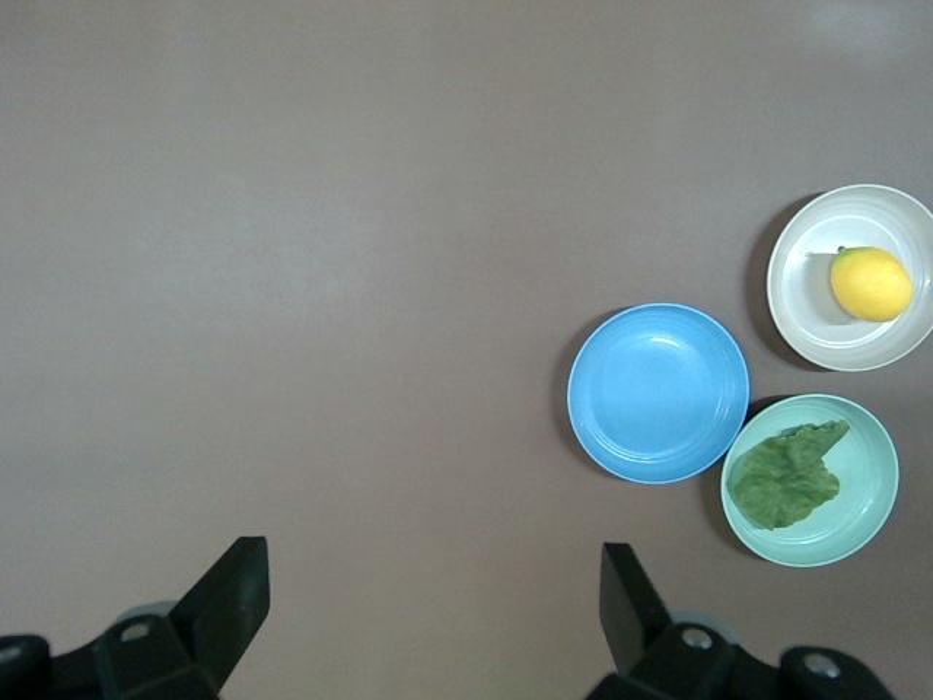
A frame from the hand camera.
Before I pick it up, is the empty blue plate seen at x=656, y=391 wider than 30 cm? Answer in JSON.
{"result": false}
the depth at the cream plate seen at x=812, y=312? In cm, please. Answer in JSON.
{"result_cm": 62.0}
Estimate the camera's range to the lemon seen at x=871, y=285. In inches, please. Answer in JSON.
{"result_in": 21.9}
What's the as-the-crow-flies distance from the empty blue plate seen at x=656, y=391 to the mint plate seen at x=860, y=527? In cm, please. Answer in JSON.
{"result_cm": 28.2}
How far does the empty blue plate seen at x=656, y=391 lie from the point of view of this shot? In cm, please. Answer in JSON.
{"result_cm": 62.6}
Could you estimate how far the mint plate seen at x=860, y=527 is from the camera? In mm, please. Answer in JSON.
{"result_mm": 634}
